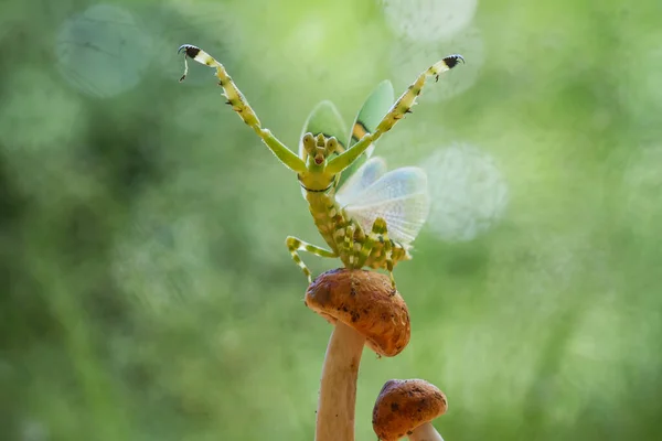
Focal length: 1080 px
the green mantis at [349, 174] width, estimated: 3.3 cm
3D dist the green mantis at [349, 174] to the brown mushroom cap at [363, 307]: 2.3 cm
